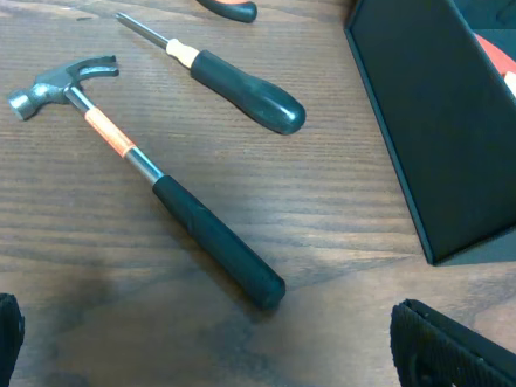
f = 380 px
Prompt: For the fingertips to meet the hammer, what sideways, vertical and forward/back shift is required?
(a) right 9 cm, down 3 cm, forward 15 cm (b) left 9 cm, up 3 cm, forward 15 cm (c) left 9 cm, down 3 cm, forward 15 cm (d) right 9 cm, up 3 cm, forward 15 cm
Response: b

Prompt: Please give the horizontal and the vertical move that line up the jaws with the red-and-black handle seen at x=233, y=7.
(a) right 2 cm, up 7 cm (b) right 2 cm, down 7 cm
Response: a

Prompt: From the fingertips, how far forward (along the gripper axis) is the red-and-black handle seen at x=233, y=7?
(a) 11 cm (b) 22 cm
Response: b

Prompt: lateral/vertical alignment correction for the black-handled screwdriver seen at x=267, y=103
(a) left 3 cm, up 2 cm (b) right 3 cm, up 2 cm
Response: b

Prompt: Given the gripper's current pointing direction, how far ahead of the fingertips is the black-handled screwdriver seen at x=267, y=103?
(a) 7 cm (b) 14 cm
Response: b

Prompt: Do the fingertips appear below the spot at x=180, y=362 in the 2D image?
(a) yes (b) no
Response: b

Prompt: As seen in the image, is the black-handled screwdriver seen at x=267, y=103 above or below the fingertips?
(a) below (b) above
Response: b

